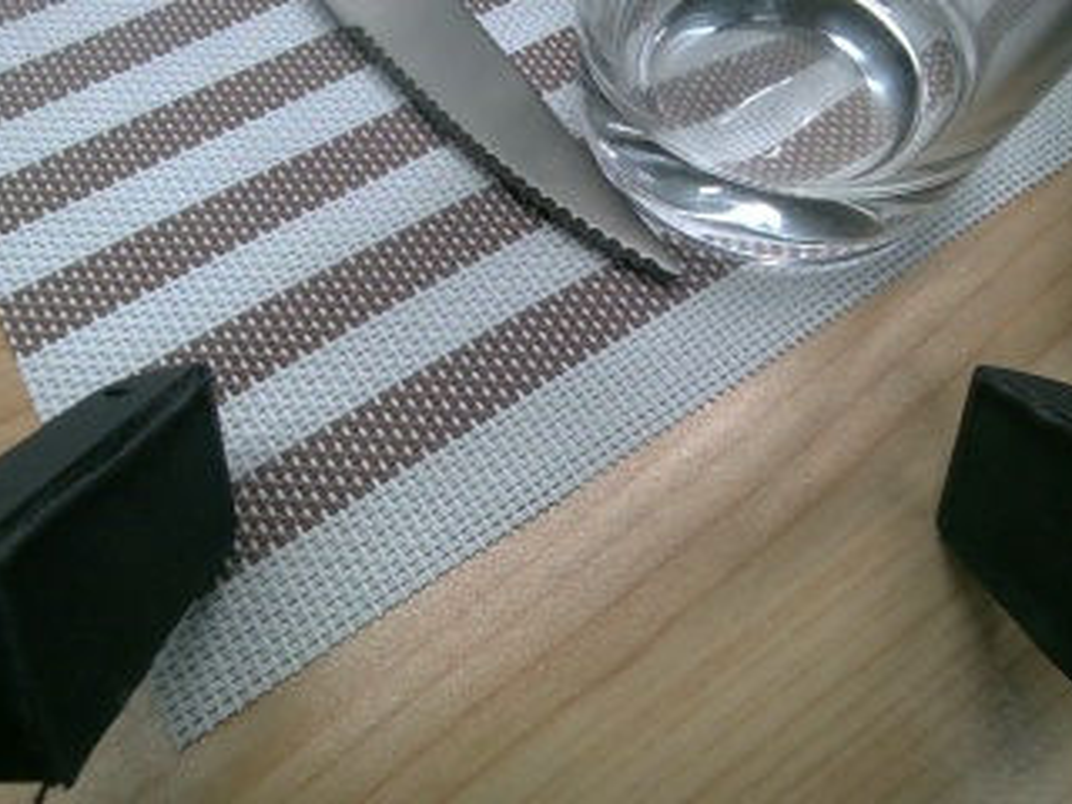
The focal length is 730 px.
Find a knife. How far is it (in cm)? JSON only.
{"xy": [423, 38], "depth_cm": 12.5}
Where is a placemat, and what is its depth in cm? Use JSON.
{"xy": [226, 212], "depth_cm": 11.4}
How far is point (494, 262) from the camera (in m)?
0.110
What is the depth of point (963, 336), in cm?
10.7
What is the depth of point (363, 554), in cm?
9.3
